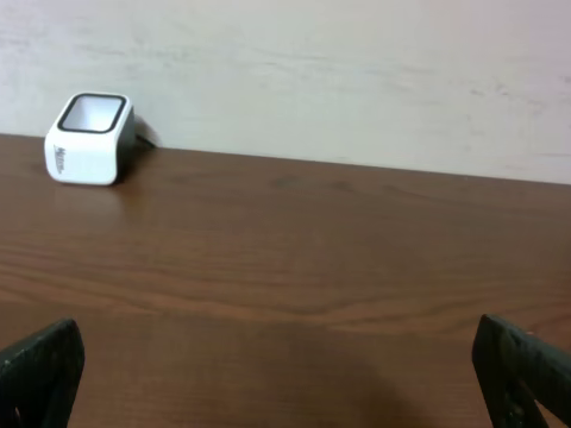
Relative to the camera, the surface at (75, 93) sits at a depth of 55.4 cm.
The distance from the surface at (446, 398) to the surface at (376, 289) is 11.2 cm.
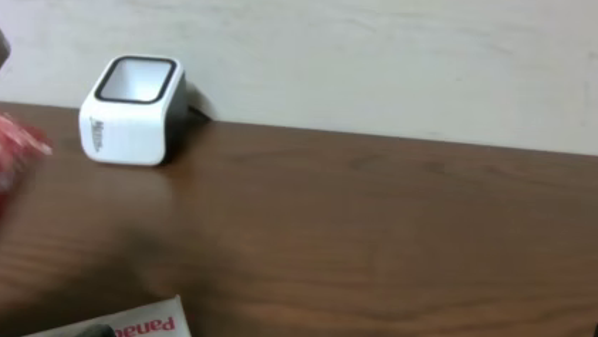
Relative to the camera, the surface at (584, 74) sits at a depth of 52.8 cm.
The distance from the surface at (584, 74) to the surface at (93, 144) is 56.0 cm.
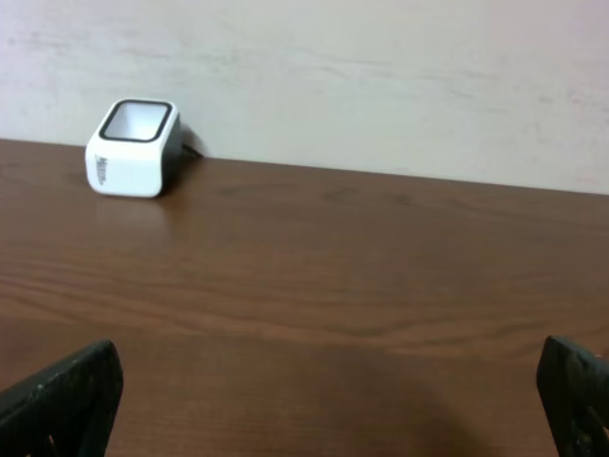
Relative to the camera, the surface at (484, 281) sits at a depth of 38.9 cm.
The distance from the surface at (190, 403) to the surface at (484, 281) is 28.2 cm.
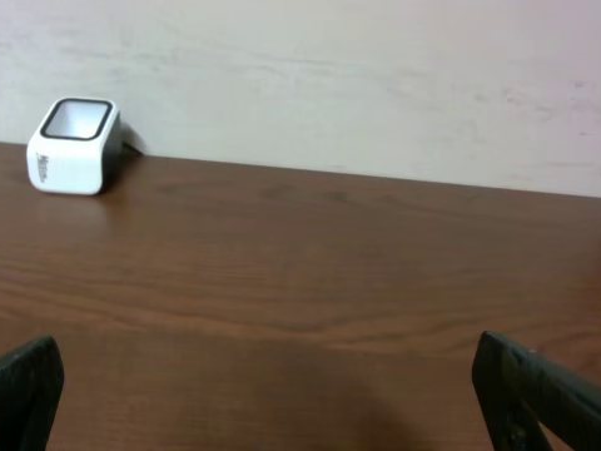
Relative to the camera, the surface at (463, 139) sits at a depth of 59.4 cm.
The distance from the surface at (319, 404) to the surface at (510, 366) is 20.8 cm.
